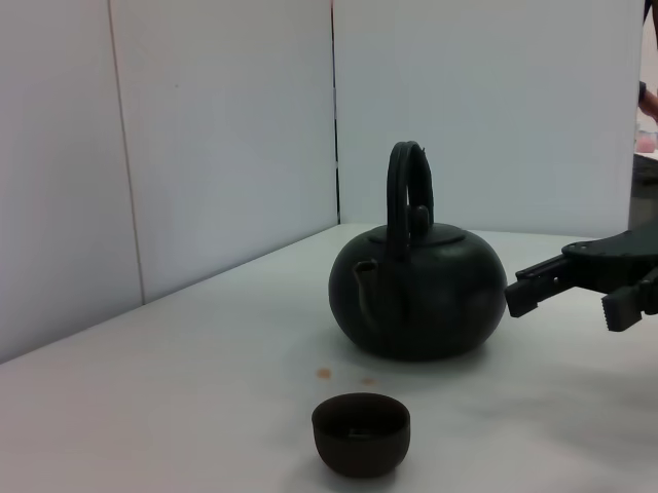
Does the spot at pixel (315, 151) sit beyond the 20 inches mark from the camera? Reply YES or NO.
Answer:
YES
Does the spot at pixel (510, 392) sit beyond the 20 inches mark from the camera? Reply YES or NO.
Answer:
NO
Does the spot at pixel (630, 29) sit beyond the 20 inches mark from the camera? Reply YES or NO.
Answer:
YES
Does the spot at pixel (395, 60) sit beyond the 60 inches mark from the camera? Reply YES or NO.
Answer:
NO
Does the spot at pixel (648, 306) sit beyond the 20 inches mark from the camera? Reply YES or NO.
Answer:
NO
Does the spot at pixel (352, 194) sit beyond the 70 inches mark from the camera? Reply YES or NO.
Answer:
NO
